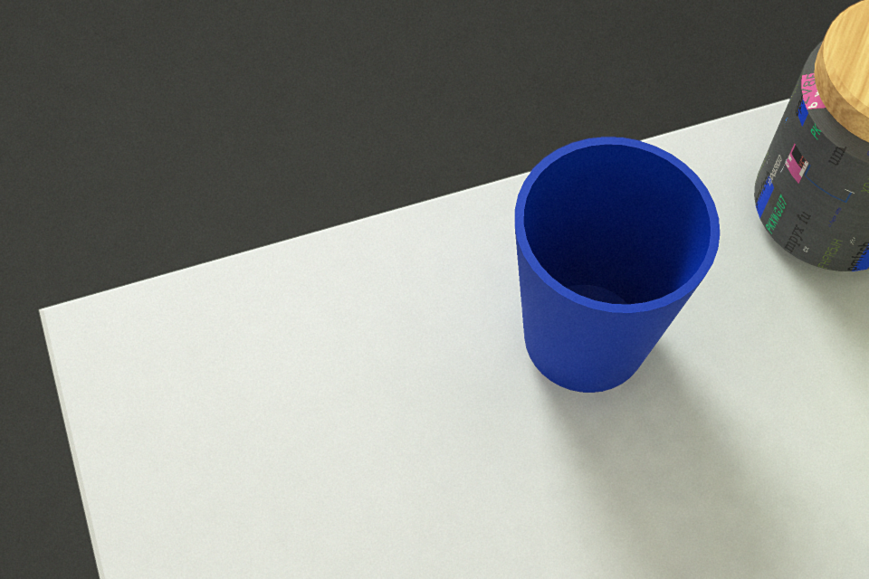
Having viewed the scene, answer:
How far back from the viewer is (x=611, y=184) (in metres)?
0.448

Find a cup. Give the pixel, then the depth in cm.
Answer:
[608,252], 47.9 cm

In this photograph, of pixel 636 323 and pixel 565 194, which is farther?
pixel 565 194

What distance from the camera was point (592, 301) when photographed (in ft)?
1.323

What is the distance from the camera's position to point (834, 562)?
0.451 m

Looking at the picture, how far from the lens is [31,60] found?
1429 mm

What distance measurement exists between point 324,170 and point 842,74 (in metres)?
0.971

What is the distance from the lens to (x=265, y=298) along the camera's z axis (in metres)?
0.496

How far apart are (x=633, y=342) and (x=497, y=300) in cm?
8.0

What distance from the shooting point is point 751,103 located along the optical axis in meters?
1.421

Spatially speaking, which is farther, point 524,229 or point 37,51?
point 37,51

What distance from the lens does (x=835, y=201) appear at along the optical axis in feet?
1.521

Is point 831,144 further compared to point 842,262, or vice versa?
point 842,262

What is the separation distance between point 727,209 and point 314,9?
1.025m

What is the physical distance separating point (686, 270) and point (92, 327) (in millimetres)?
220

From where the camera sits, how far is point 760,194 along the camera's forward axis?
0.505 meters

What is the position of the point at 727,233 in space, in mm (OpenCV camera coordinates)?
(116, -22, 514)

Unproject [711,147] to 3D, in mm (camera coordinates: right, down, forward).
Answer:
(113, -58, 533)
